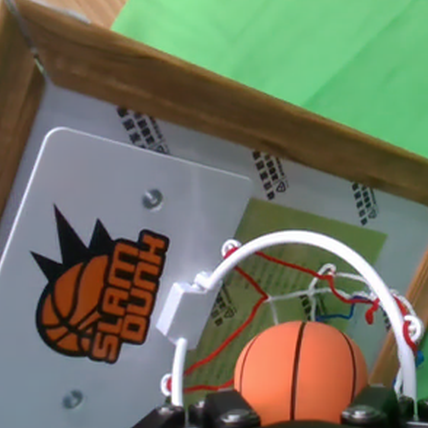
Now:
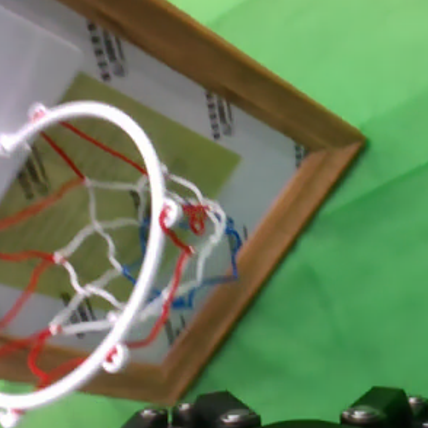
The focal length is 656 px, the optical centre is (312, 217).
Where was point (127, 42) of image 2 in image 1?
[285, 160]
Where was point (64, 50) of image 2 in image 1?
[237, 182]
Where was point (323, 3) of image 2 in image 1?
[414, 66]
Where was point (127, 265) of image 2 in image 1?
hidden
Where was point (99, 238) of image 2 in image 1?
hidden
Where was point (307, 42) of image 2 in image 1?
[406, 106]
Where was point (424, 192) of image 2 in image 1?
out of view
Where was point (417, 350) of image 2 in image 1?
out of view
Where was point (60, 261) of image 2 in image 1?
hidden
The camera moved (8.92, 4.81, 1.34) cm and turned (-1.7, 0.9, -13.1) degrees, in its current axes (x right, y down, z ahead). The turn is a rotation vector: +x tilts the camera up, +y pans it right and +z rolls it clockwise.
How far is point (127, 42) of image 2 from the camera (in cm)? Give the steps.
Match in image 1: (285, 160)
Lens distortion: small
With the camera's turn undone = (285, 160) rotated by (1.7, -0.9, 13.1) degrees = (291, 135)
Shift in x = 291 - 127 = 164 px
Pixels from centre = 291 - 312 = -21 px
Depth = (focal length · move right - pixels from centre · move ahead) / shift = (656 · 8.92 - (-21) · 1.34) / 164 = (5851.52 - (-28.14)) / 164 = 5879.66 / 164 = 35.9 cm
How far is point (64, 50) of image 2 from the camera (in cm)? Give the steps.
Match in image 1: (237, 182)
Lens distortion: small
With the camera's turn undone = (237, 182) rotated by (1.7, -0.9, 13.1) degrees = (239, 145)
Shift in x = 239 - 64 = 175 px
Pixels from centre = 239 - 312 = -73 px
Depth = (focal length · move right - pixels from centre · move ahead) / shift = (656 · 8.92 - (-73) · 1.34) / 175 = (5851.52 - (-97.82)) / 175 = 5949.34 / 175 = 34.0 cm
